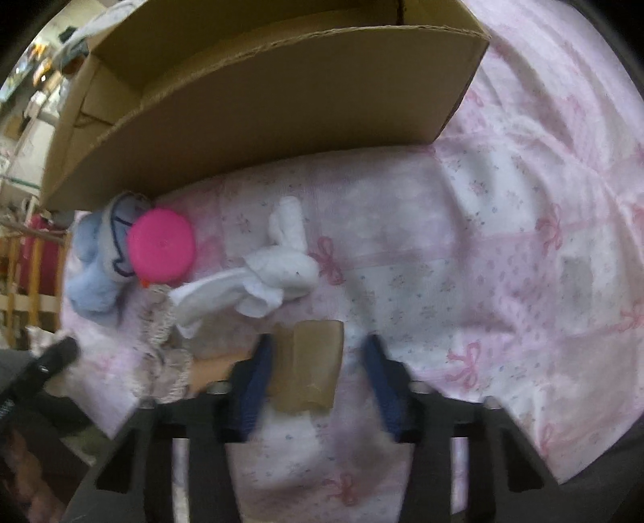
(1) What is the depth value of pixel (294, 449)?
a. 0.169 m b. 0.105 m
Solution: b.
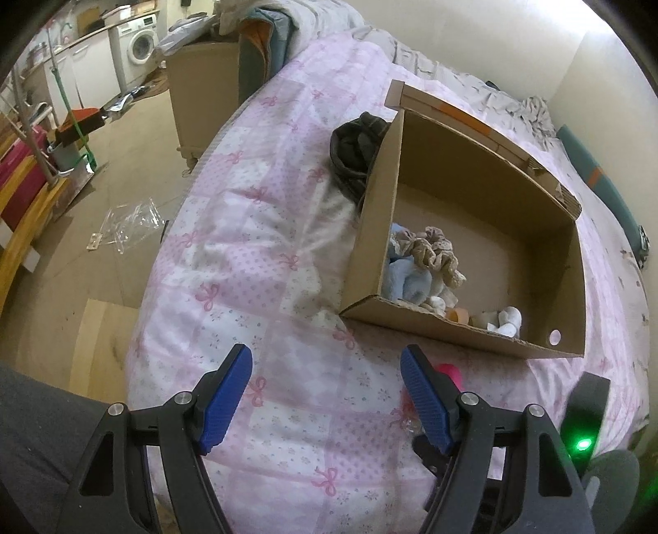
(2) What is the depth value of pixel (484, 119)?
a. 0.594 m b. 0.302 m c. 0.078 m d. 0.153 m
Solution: a.
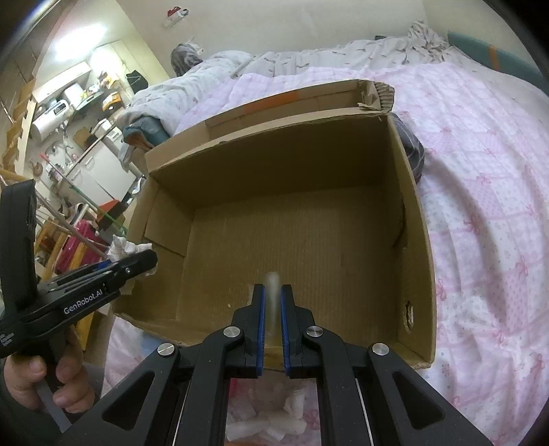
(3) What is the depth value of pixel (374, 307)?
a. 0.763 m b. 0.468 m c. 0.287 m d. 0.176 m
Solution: d.
